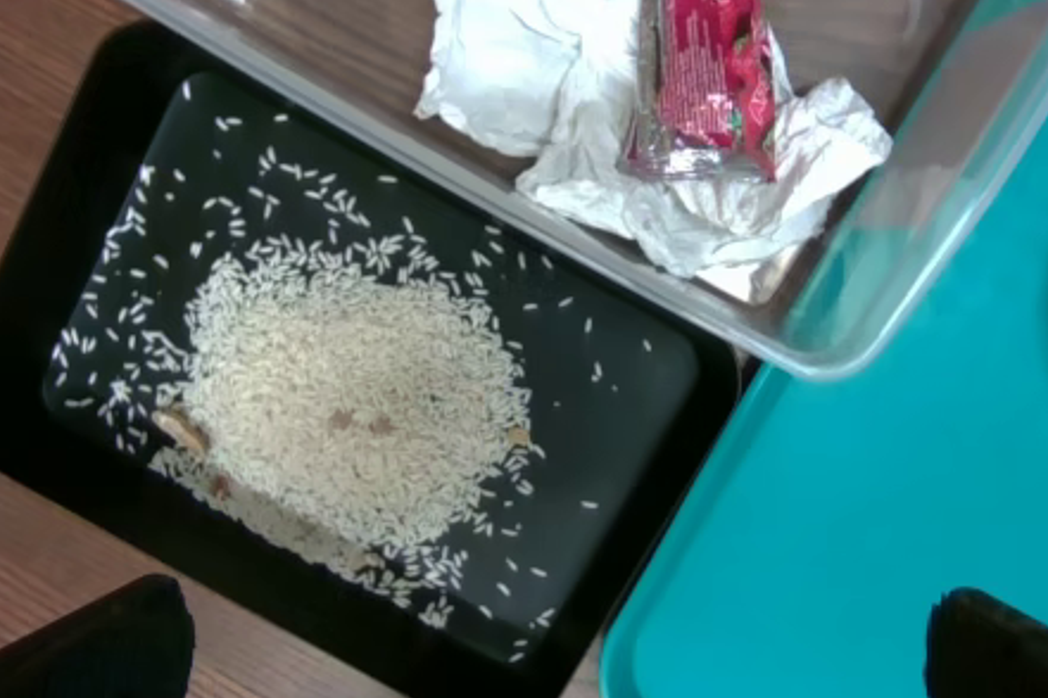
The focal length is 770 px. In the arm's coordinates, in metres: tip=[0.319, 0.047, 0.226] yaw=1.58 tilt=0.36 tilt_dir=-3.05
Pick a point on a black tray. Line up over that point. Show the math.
Black tray: pixel (462, 680)
Where the gripper would land: (580, 376)
Error right in the picture ≈ -0.049 m
Error up in the picture ≈ -0.133 m
Picture right, in the arm's axes = (cos(yaw), sin(yaw)) = (cos(1.58), sin(1.58)) = (-0.009, 1.000)
Picture up, in the arm's axes = (-sin(yaw), cos(yaw)) = (-1.000, -0.009)
Move = error right · picture right + error up · picture up = -0.049 · (-0.009, 1.000) + (-0.133) · (-1.000, -0.009) = (0.133, -0.048) m
New position = tip + move = (0.319, 0.047) + (0.133, -0.048) = (0.452, -0.001) m
Distance to move = √(0.133² + (-0.048)²) = 0.141 m
Lined up already (within 0.02 m)? 0.141 ≥ 0.02, so no
